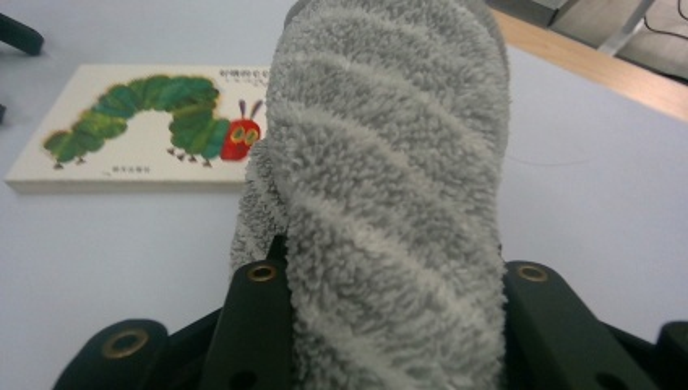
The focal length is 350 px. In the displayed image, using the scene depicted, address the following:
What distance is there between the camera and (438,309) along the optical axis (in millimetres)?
61

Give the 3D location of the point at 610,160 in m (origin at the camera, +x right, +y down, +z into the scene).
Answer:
(0.207, -0.027, 0.271)

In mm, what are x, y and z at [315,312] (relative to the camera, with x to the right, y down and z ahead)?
(-5, 21, 64)

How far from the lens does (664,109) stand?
1.081ft

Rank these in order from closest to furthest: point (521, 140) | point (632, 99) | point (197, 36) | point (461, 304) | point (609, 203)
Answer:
point (461, 304) < point (609, 203) < point (521, 140) < point (632, 99) < point (197, 36)

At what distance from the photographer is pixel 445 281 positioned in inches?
2.47

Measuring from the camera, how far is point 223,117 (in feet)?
0.901

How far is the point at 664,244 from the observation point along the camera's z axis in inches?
9.03

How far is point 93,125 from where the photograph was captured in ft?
0.873

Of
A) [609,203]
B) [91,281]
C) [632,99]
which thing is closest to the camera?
[91,281]

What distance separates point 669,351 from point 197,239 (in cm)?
22.6

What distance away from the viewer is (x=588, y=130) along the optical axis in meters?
0.288

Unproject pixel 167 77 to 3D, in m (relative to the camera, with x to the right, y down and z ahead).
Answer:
(-0.150, -0.100, 0.300)

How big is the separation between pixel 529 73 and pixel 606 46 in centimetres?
151.5

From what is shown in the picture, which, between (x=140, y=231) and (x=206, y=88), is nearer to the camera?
(x=140, y=231)

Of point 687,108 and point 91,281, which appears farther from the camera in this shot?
point 687,108

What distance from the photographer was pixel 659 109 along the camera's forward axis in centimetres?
33.0

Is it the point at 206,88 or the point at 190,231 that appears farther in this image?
the point at 206,88

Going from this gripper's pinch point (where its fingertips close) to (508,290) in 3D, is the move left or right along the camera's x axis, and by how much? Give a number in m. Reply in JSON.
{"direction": "right", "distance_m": 0.024}

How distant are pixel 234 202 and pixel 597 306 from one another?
237 millimetres

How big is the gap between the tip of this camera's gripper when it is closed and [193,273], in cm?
15.0

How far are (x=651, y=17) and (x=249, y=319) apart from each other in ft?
7.119

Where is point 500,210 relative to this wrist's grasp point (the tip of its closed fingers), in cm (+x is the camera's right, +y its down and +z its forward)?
(10.0, 0.4, 13.1)

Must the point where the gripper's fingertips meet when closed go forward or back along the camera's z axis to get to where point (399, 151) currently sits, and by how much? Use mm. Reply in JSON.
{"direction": "back", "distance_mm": 41}

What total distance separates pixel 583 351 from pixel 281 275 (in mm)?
54

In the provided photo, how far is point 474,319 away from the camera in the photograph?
62 millimetres

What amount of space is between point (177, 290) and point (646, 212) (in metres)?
0.315
